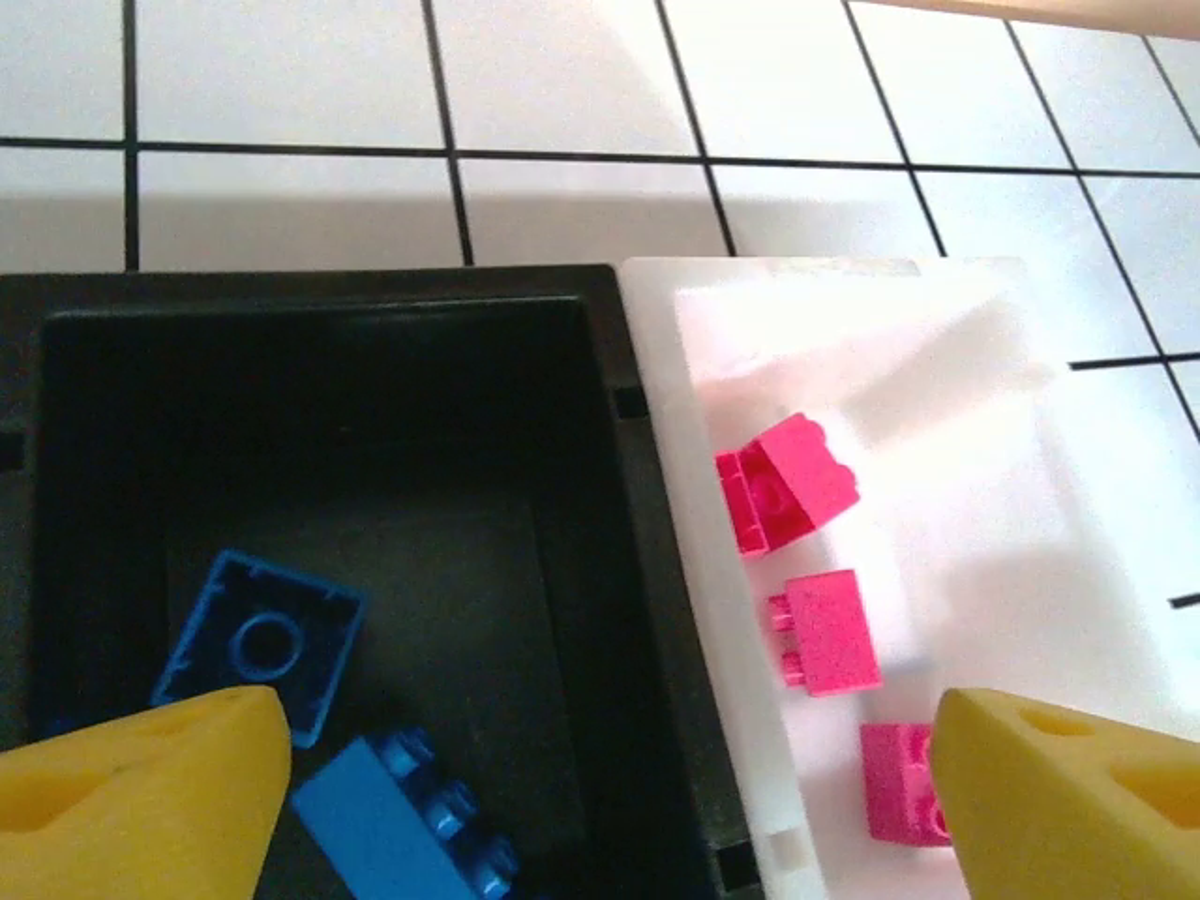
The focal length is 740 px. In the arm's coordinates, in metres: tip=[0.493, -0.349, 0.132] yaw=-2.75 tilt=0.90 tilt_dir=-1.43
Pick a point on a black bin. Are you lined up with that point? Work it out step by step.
Black bin: at (426, 441)
Going straight down, the gripper lands at: (474, 744)
Offset right in the picture ≈ -0.020 m
Offset up in the picture ≈ 0.082 m
Picture right, in the arm's axes = (cos(yaw), sin(yaw)) = (cos(-2.75), sin(-2.75)) = (-0.924, -0.382)
Picture up, in the arm's axes = (-sin(yaw), cos(yaw)) = (0.382, -0.924)
Move = offset right × picture right + offset up × picture up = -0.020 × (-0.924, -0.382) + 0.082 × (0.382, -0.924) = (0.050, -0.068) m
New position = tip + move = (0.493, -0.349) + (0.050, -0.068) = (0.543, -0.417) m
Length of the move = √(0.050² + (-0.068)²) = 0.084 m
Lined up (within 0.02 m)? 0.084 ≥ 0.02, so no
